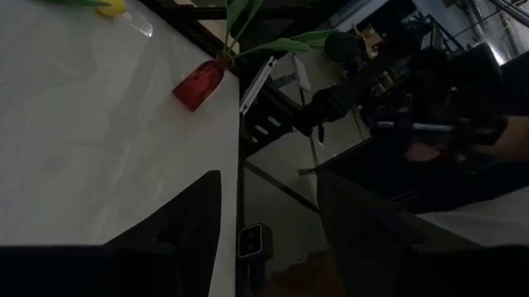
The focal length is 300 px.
Prompt: What's the red vase @ (195, 88)'s width in cm? A rough figure will do. Say it as you would aloud.
Response: Five centimetres.

Prompt: what is distance of the green leaf @ (238, 6) to the camera
Report lengths in cm. A rough figure will do. Say it as you would aloud.
Response: Forty-seven centimetres.

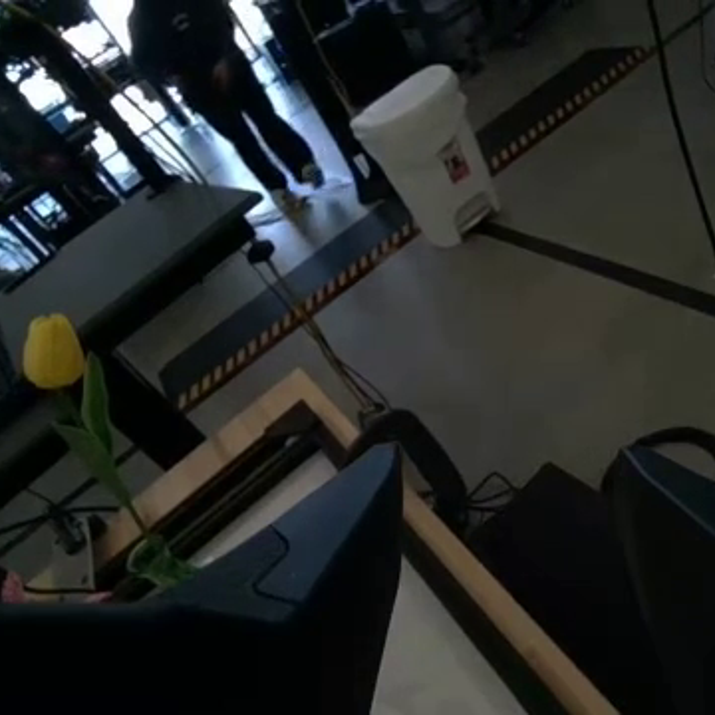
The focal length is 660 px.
Prompt: what is distance of the yellow tulip @ (54, 360) to the camera
Report lengths in cm. A rough figure will do. Say it as you would aloud.
Response: Forty centimetres.

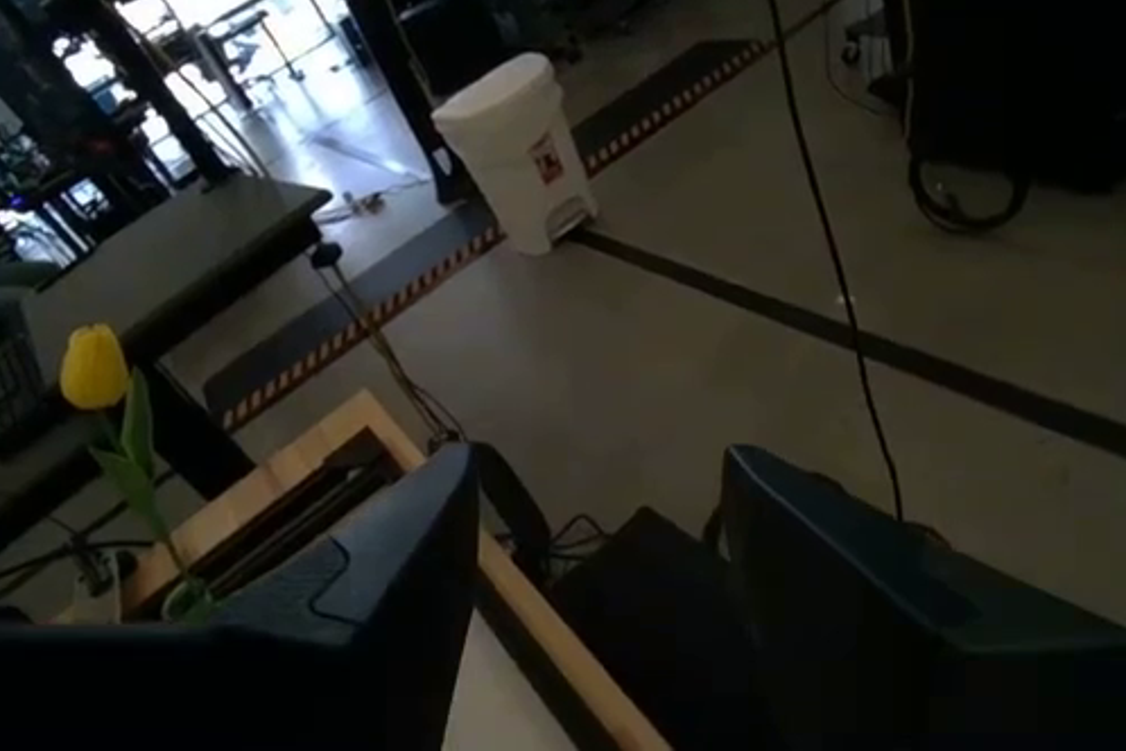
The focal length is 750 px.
Prompt: what is distance of the yellow tulip @ (91, 367) to the camera
Report lengths in cm. A rough figure will do. Say it as you would aloud.
Response: Forty-one centimetres.

